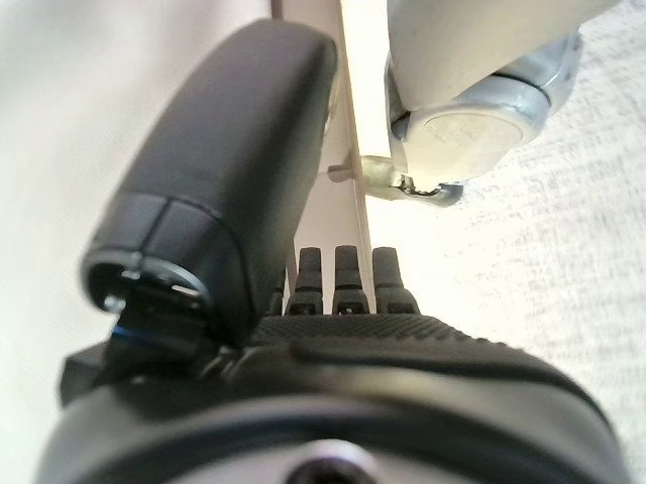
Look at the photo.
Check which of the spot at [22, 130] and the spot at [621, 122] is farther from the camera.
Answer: Measured from the camera, the farther of the spot at [22, 130] and the spot at [621, 122] is the spot at [621, 122].
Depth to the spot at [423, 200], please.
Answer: The spot at [423, 200] appears at a camera distance of 514 mm.
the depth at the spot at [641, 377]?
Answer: In this image, the depth of the spot at [641, 377] is roughly 439 mm.
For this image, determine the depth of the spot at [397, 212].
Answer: As far as I can tell, the spot at [397, 212] is 541 mm from the camera.
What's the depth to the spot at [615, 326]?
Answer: The camera sees the spot at [615, 326] at a depth of 449 mm.
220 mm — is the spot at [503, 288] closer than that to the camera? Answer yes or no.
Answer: No.
